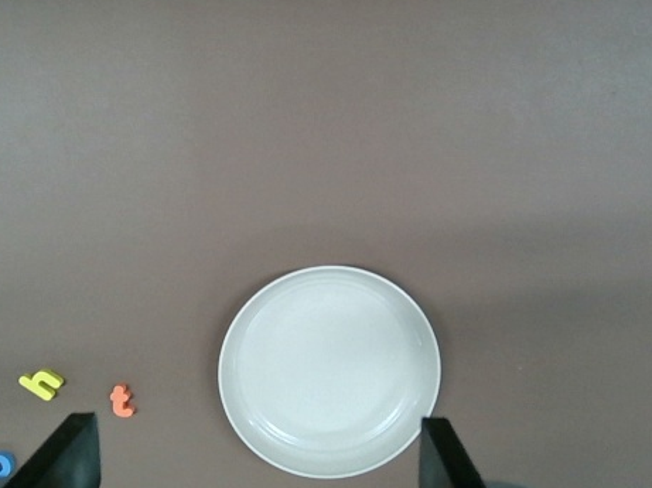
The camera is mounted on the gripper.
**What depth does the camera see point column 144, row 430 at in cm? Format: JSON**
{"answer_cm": 50.9}

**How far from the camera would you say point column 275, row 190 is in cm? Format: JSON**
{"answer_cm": 48.5}

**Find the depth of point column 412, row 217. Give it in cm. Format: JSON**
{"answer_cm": 49.7}

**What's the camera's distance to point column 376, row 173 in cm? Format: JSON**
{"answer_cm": 48.9}

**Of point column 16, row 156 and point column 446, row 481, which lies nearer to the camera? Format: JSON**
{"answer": "point column 446, row 481"}

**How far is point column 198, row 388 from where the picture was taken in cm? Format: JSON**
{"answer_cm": 50.7}

